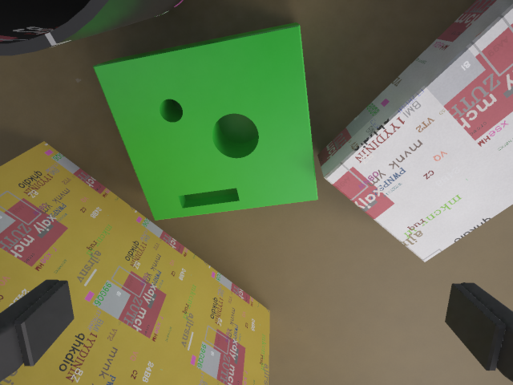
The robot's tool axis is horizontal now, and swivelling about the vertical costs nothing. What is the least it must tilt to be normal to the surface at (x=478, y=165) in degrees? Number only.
90
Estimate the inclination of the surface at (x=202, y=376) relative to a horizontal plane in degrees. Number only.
90
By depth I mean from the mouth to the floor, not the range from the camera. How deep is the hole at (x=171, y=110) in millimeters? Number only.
18
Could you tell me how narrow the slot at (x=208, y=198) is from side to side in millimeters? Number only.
7
